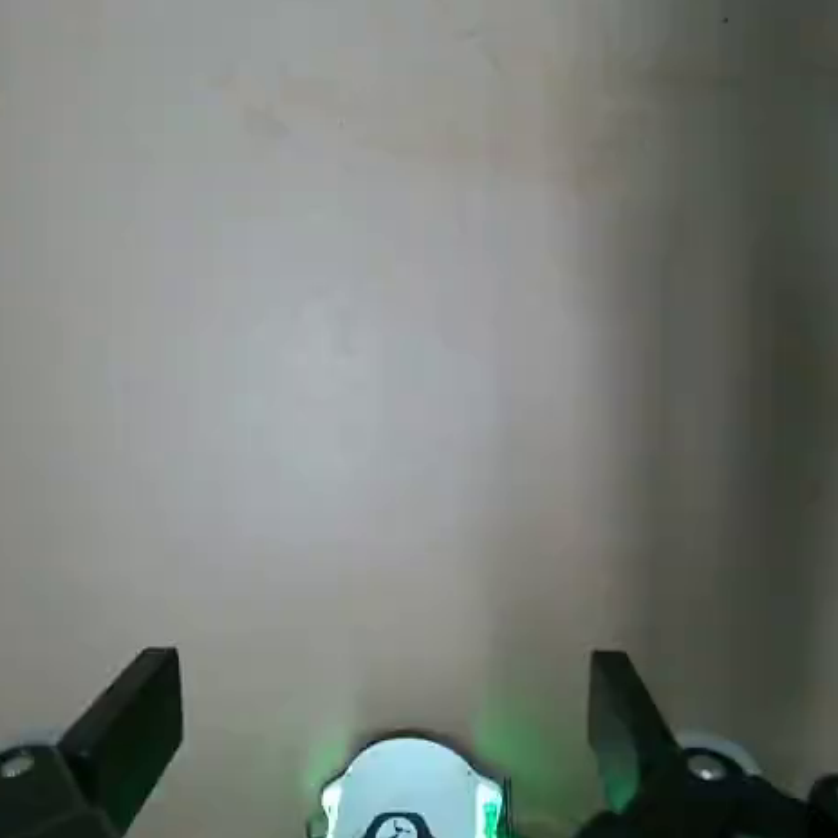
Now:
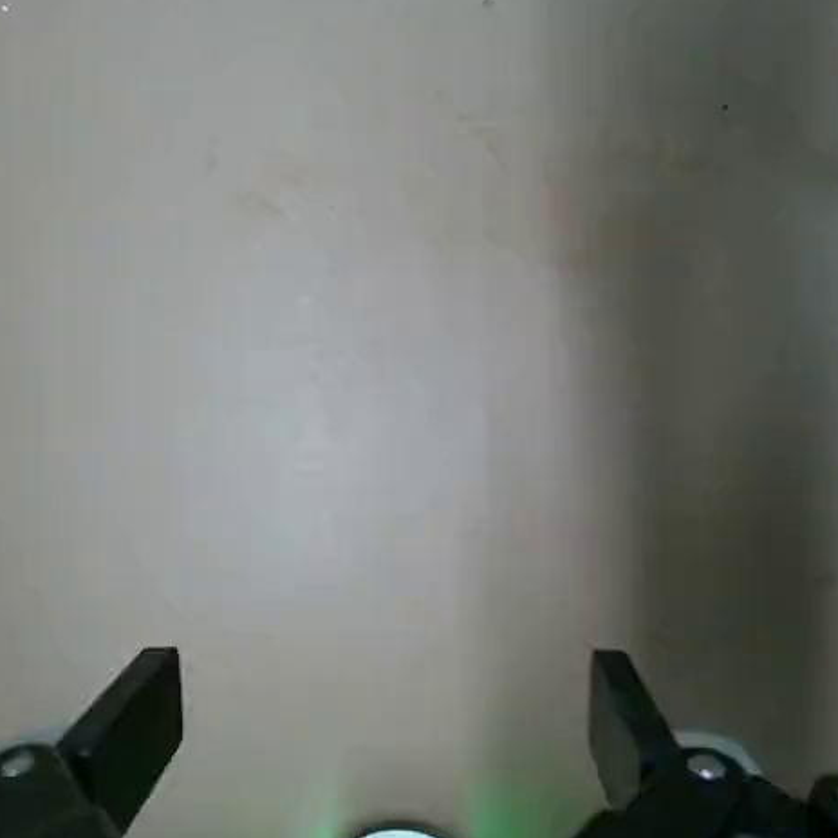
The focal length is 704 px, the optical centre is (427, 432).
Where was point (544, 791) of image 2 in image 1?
[546, 701]
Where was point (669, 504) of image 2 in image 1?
[668, 419]
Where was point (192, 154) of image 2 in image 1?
[203, 73]
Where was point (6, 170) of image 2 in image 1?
[22, 91]
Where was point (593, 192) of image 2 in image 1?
[595, 108]
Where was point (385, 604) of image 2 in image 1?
[393, 518]
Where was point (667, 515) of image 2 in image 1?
[666, 429]
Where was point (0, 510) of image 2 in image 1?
[22, 429]
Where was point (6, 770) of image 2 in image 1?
on the gripper
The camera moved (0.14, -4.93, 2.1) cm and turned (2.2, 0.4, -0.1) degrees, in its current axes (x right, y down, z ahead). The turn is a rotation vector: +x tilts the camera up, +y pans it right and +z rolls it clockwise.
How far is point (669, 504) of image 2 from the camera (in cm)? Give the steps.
Same point in image 1: (668, 419)
Lens distortion: small
With the camera's turn undone = (668, 419) rotated by (-2.2, -0.4, 0.1) degrees = (663, 446)
Parallax in y = 446 - 504 = -58 px
Pixels from centre = 446 - 432 = 14 px
Depth = (focal length * move down - pixels from centre * move ahead) / parallax = (704 * (-4.93) - 14 * 2.1) / (-58) = (-3470.72 - 29.4) / (-58) = -3500.12 / (-58) = 60.3 cm
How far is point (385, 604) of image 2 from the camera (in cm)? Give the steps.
Same point in image 1: (393, 518)
Lens distortion: small
With the camera's turn undone = (393, 518) rotated by (-2.2, -0.4, 0.1) degrees = (388, 546)
Parallax in y = 546 - 604 = -58 px
Pixels from centre = 546 - 432 = 114 px
Depth = (focal length * move down - pixels from centre * move ahead) / parallax = (704 * (-4.93) - 114 * 2.1) / (-58) = (-3470.72 - 239.4) / (-58) = -3710.12 / (-58) = 64.0 cm
